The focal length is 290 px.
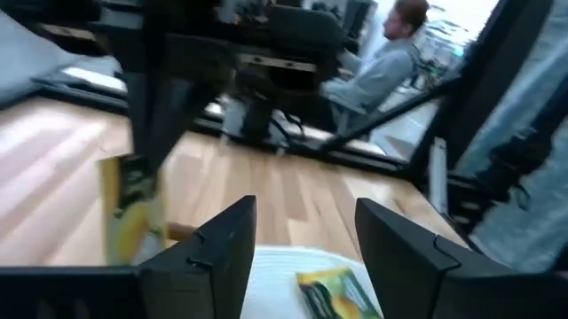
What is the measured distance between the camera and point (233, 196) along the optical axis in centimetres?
39.8

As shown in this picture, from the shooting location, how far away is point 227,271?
0.222ft

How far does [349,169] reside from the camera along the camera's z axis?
596mm

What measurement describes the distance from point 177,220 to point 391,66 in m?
1.597

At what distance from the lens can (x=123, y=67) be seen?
15.7 centimetres

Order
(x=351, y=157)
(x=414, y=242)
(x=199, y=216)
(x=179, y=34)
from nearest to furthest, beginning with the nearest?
1. (x=414, y=242)
2. (x=179, y=34)
3. (x=199, y=216)
4. (x=351, y=157)

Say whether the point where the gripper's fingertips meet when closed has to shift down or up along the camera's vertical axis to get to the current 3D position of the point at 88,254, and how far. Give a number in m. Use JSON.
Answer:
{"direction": "down", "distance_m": 0.064}

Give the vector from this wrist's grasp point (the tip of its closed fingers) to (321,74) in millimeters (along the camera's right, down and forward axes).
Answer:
(11, -71, 62)

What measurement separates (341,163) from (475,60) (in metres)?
0.306

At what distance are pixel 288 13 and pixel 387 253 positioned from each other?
0.128 meters

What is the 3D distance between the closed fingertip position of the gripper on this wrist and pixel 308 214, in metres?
0.308

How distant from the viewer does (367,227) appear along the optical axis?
94 mm

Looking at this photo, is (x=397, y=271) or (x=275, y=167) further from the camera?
(x=275, y=167)

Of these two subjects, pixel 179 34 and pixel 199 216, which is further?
pixel 199 216

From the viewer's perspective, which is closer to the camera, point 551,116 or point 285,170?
point 285,170

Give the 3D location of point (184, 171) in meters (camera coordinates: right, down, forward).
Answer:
(-0.147, 0.014, 0.414)

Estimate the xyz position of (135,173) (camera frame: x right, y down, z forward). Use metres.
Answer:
(-0.079, 0.006, 0.150)

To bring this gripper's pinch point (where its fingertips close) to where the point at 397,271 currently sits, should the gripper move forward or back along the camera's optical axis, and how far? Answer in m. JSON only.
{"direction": "back", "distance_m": 0.033}

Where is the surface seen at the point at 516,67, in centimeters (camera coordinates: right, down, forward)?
(44.0, -18.0, 54.2)

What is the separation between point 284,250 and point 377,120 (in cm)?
34.8

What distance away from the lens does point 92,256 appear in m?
0.254

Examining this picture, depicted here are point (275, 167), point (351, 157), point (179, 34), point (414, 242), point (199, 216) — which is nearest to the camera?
point (414, 242)

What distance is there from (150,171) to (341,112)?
5.528 ft

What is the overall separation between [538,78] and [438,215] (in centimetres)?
39.9

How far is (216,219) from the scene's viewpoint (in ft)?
0.271

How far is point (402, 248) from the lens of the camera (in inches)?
2.90

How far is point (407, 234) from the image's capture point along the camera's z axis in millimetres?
76
